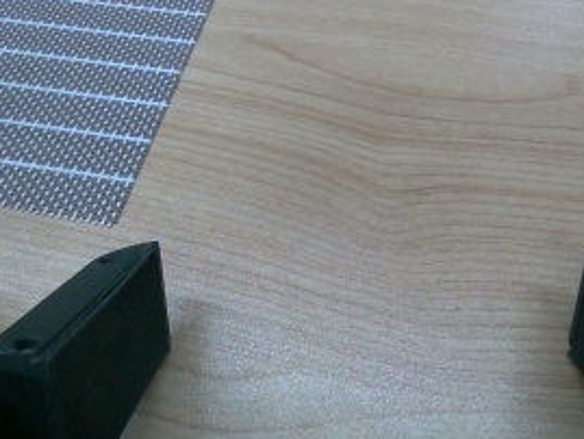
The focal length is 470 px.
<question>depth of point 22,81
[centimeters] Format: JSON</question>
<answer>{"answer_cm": 14.3}</answer>
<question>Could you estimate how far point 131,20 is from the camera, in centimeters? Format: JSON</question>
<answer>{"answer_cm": 15.3}</answer>
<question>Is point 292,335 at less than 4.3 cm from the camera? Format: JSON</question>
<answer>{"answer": false}</answer>
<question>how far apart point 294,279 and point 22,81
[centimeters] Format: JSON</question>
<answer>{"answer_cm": 10.1}</answer>
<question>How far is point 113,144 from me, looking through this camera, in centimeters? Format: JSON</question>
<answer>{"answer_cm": 12.9}</answer>
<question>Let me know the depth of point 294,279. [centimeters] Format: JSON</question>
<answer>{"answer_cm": 10.7}</answer>
